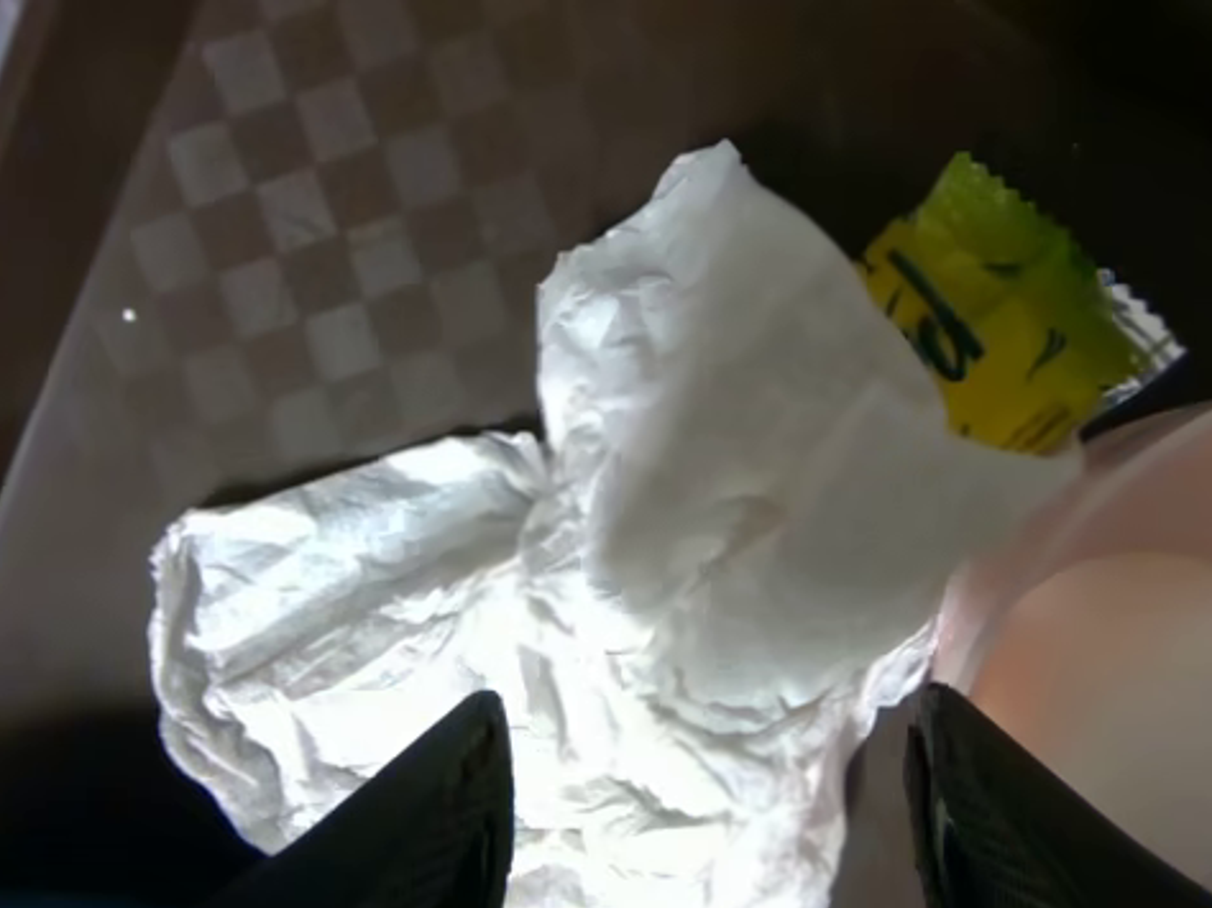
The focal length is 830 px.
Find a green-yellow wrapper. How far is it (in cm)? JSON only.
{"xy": [985, 320], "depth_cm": 12.2}
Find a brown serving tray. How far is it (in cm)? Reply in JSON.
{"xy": [269, 282], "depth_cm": 15.1}
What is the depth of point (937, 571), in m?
0.108
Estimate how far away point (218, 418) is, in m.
0.155
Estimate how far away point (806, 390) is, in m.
0.110
